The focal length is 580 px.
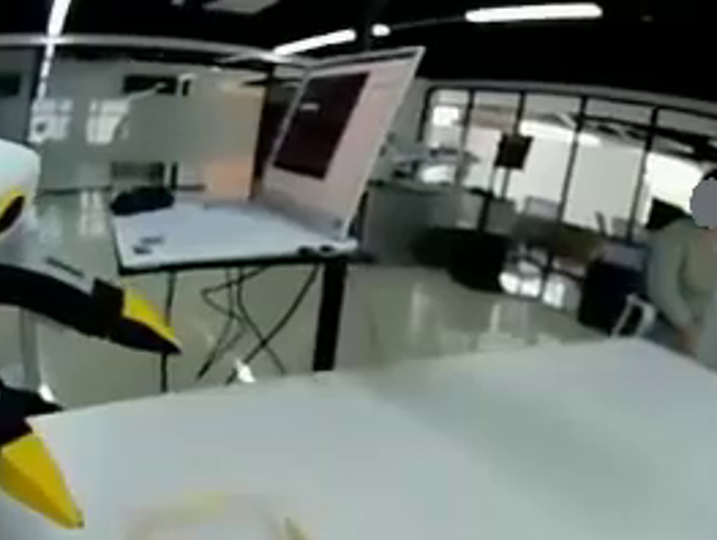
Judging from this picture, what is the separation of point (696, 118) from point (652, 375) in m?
5.251

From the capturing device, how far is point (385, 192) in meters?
5.183

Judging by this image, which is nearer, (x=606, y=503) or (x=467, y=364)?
(x=606, y=503)

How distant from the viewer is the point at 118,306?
1.024 ft

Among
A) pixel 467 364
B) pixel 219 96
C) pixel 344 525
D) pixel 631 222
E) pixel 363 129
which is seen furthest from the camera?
pixel 219 96

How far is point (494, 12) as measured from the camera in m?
4.948

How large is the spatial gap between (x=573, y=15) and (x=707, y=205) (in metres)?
3.228

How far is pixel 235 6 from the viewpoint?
5301 millimetres

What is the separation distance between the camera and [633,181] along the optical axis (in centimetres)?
510.0

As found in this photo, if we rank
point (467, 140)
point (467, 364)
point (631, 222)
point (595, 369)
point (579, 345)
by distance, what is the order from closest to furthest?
1. point (467, 364)
2. point (595, 369)
3. point (579, 345)
4. point (631, 222)
5. point (467, 140)

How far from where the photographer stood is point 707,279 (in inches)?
82.56

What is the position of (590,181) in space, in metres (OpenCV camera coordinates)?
(2.222, -0.964, 5.370)

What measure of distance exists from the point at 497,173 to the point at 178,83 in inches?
128.30

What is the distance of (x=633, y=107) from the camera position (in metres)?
5.214

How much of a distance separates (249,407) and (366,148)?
0.327 metres

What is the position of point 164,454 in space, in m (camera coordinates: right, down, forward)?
(-0.169, 0.149, 0.458)

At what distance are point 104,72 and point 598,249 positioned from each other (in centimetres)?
490.9

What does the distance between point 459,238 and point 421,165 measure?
1065 mm

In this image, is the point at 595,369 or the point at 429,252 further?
the point at 429,252

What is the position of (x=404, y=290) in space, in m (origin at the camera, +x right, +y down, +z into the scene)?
(0.360, 0.158, 4.516)

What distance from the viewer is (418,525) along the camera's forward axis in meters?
0.399

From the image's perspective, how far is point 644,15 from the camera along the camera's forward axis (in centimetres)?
423.9

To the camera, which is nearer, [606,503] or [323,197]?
[606,503]
